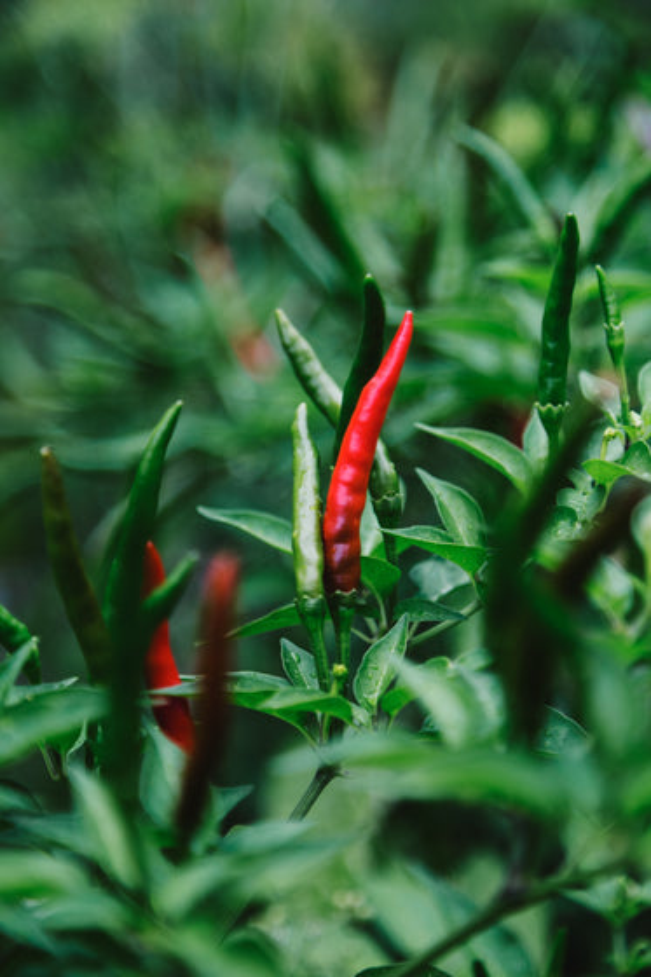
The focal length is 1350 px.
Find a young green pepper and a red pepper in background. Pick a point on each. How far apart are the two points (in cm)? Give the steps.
Young green pepper: at (309, 539), depth ≈ 24.5 cm
Red pepper in background: at (212, 690), depth ≈ 19.6 cm
Gap across the image ≈ 2.4 cm
Depth gap = 24.5 − 19.6 = 4.9 cm
Total distance = √(gap across the image² + depth gap²) = √(2.4² + 4.9²) = 5.5 cm
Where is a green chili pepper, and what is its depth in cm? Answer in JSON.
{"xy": [130, 611], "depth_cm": 20.8}
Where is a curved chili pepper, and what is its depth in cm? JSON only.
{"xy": [358, 470], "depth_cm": 24.6}
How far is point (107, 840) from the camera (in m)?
0.196
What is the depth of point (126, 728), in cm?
19.8
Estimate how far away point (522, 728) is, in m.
0.190
